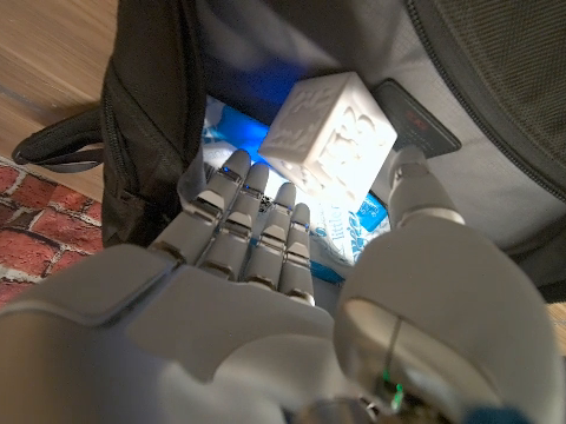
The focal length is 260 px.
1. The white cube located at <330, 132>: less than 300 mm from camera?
Yep.
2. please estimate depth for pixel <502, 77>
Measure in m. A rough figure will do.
0.10 m.
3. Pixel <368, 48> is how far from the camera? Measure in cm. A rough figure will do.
13 cm.
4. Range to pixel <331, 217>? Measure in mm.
244 mm.
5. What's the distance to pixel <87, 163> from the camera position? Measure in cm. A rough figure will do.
37 cm.
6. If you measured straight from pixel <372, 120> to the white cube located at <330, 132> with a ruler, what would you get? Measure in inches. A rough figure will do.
1 in.
